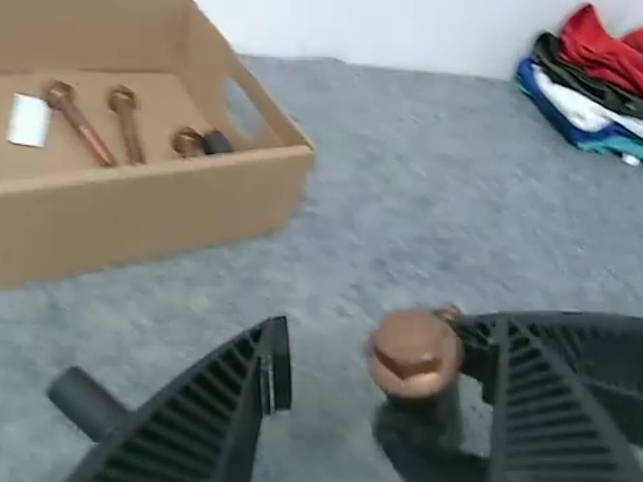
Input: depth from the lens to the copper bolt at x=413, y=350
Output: Estimated at 12.6 centimeters.
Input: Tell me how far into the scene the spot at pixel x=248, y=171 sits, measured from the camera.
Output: Maybe 32.9 centimeters.
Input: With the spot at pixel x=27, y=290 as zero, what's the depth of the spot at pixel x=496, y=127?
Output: My estimate is 31.1 centimeters.
